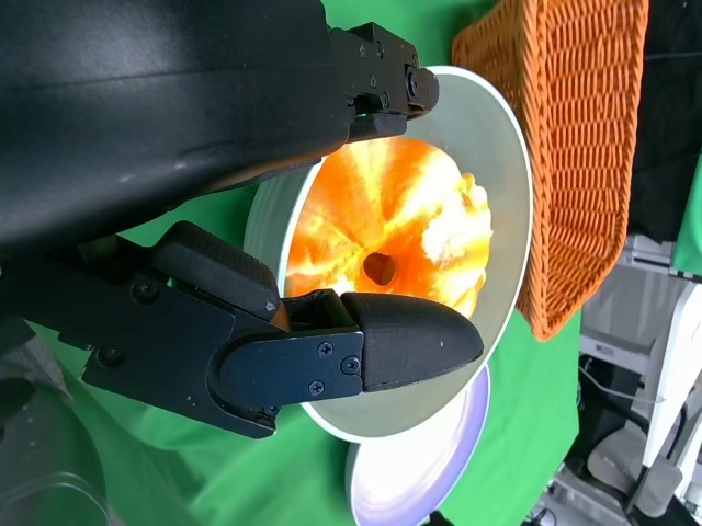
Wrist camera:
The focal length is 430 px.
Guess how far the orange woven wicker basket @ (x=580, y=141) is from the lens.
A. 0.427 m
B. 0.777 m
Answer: A. 0.427 m
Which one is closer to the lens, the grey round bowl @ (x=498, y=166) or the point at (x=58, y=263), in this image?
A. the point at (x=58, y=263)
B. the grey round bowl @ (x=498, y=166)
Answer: A. the point at (x=58, y=263)
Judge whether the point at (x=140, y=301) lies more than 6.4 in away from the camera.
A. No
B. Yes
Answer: A. No
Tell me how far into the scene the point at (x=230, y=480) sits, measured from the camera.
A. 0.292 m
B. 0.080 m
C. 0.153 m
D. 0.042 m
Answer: A. 0.292 m
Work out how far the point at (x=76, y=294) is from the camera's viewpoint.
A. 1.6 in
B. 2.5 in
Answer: B. 2.5 in
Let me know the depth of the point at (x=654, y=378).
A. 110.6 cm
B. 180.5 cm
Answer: A. 110.6 cm
